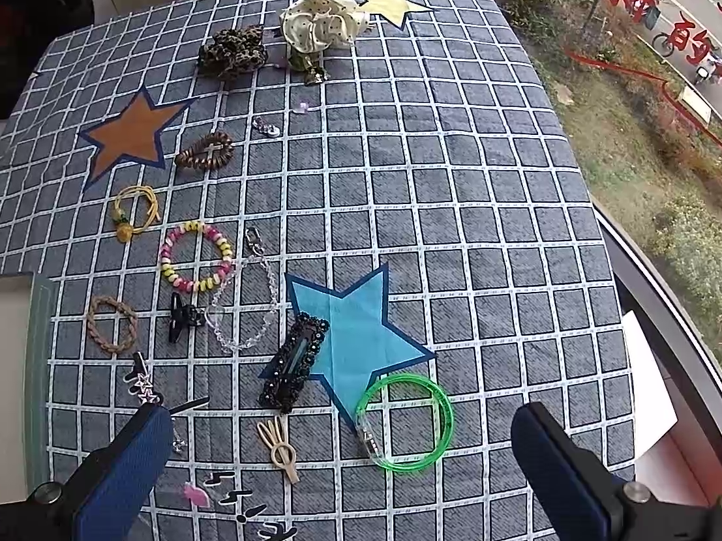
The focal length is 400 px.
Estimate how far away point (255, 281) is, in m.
0.337
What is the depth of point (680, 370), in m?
0.632
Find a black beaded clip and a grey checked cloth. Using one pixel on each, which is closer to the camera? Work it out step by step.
Black beaded clip: at (291, 367), depth ≈ 30.7 cm
Grey checked cloth: at (432, 161), depth ≈ 37.0 cm
Compare the depths: 30.7 < 37.0
Closer: black beaded clip
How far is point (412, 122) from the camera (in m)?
0.388
